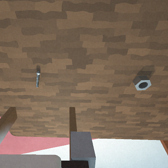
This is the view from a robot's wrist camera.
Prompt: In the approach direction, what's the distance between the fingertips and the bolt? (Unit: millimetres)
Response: 87

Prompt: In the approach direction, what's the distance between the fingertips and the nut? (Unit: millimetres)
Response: 95

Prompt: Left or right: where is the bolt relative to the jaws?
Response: left

